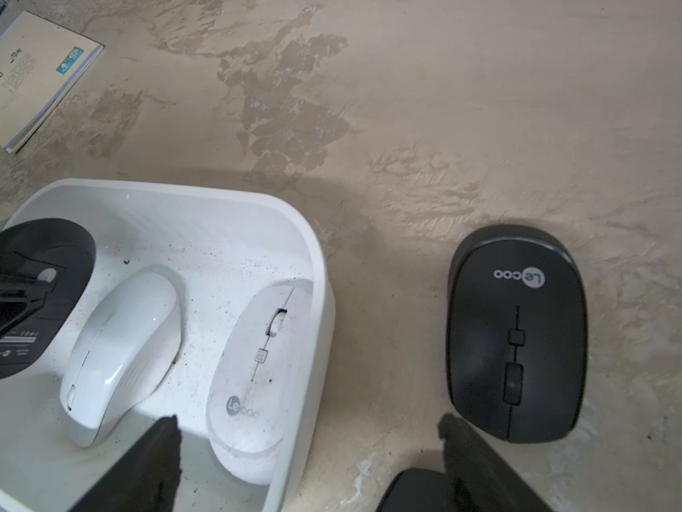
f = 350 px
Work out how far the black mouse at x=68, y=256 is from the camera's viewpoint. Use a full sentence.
From where the picture was taken, the black mouse at x=68, y=256 is about 0.189 m away.
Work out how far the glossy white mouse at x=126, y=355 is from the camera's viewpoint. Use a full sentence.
From where the picture was taken, the glossy white mouse at x=126, y=355 is about 0.215 m away.
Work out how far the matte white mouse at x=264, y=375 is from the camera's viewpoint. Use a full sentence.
From where the picture was taken, the matte white mouse at x=264, y=375 is about 0.186 m away.
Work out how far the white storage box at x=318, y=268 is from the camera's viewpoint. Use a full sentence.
From where the picture was taken, the white storage box at x=318, y=268 is about 0.160 m away.
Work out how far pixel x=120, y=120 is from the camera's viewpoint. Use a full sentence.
From where the picture was taken, pixel x=120, y=120 is about 0.347 m away.
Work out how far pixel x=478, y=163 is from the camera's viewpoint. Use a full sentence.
From where the picture was taken, pixel x=478, y=163 is about 0.233 m away.
